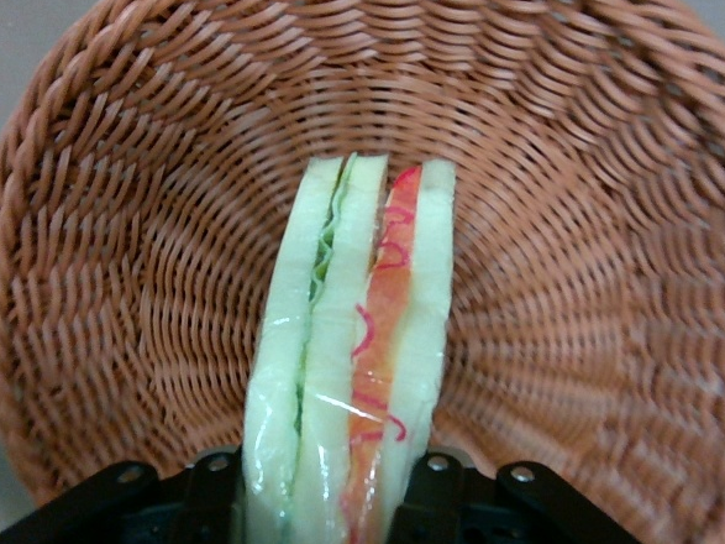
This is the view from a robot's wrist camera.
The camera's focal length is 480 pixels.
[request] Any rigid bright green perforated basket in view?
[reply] No.
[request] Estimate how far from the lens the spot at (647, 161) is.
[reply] 0.163 m.
